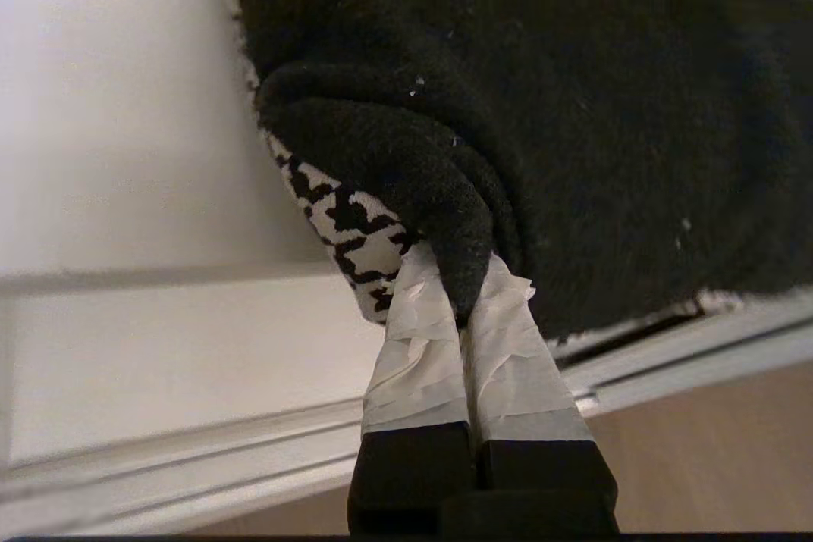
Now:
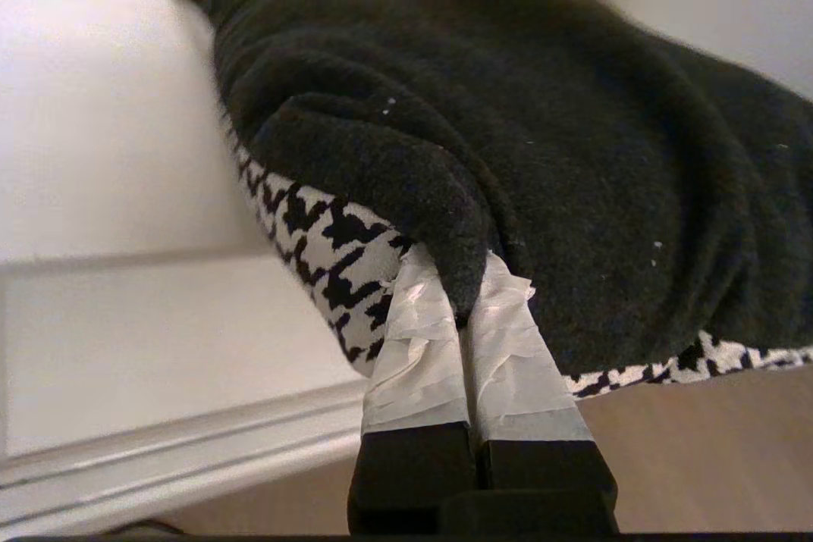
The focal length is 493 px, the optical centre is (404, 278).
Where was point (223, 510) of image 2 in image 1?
[247, 527]
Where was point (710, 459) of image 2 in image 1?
[755, 480]
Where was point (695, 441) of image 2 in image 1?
[739, 460]
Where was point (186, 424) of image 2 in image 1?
[211, 431]
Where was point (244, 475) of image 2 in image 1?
[274, 491]
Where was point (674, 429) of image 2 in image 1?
[719, 446]
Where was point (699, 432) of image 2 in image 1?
[744, 450]
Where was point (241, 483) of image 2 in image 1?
[271, 500]
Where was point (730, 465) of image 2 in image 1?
[775, 487]
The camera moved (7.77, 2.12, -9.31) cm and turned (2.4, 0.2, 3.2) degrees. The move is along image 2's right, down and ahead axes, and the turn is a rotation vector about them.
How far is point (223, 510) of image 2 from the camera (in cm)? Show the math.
Same point in image 1: (247, 527)
Lens distortion: small
With the camera's turn undone = (247, 527) rotated by (-2.4, -0.2, -3.2) degrees = (257, 562)
Parallax in y = 562 - 510 = 52 px
Pixels from centre = 562 - 278 = 284 px
Depth = (focal length * move down - pixels from centre * move ahead) / parallax = (493 * 2.12 - 284 * (-9.31)) / 52 = (1045.16 - (-2644.04)) / 52 = 3689.2 / 52 = 70.9 cm
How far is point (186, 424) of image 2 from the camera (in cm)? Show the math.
Same point in image 1: (211, 431)
Lens distortion: small
With the camera's turn undone = (211, 431) rotated by (-2.4, -0.2, -3.2) degrees = (216, 465)
Parallax in y = 465 - 424 = 41 px
Pixels from centre = 465 - 278 = 187 px
Depth = (focal length * move down - pixels from centre * move ahead) / parallax = (493 * 2.12 - 187 * (-9.31)) / 41 = (1045.16 - (-1740.97)) / 41 = 2786.13 / 41 = 68.0 cm
